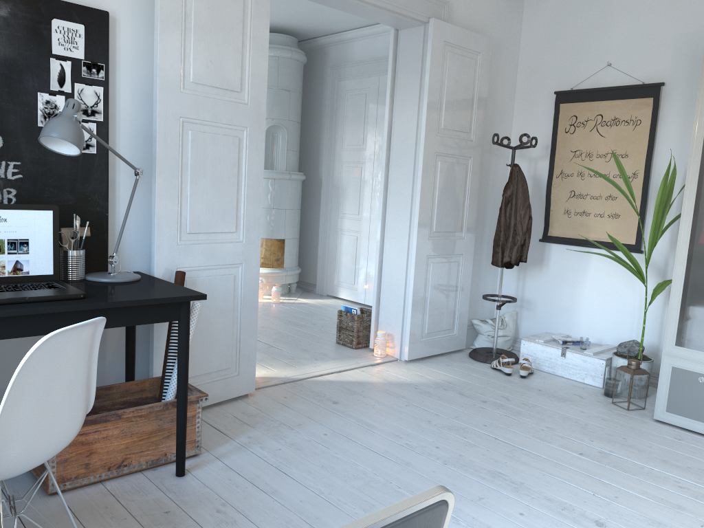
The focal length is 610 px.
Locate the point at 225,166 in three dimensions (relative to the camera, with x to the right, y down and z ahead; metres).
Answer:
(-0.64, -0.56, 3.11)

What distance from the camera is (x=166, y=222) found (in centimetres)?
288

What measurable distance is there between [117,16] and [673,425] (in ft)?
11.7

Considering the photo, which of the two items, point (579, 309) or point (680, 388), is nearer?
point (680, 388)

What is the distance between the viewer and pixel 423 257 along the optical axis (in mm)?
4281

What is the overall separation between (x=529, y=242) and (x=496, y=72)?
1360 millimetres

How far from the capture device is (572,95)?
4479mm

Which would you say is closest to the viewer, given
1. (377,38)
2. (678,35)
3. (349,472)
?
(349,472)

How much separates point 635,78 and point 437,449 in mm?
2959

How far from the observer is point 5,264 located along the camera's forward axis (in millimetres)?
2257

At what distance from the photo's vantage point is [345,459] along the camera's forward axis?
2.74m

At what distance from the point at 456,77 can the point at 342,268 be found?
281 centimetres

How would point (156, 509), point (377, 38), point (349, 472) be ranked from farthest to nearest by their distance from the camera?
point (377, 38) > point (349, 472) > point (156, 509)

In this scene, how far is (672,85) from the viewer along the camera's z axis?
4.00 m

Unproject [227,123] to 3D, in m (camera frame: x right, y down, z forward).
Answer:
(-0.63, -0.77, 3.08)

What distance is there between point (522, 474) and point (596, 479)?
33 centimetres

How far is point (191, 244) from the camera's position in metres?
3.01

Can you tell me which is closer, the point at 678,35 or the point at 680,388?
the point at 680,388

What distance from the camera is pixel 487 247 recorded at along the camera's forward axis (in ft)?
16.1

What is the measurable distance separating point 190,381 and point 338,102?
4199 millimetres

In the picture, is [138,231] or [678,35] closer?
[138,231]

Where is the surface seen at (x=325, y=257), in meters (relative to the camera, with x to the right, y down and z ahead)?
(-0.29, -0.20, 6.79)

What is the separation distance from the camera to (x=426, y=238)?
14.0ft
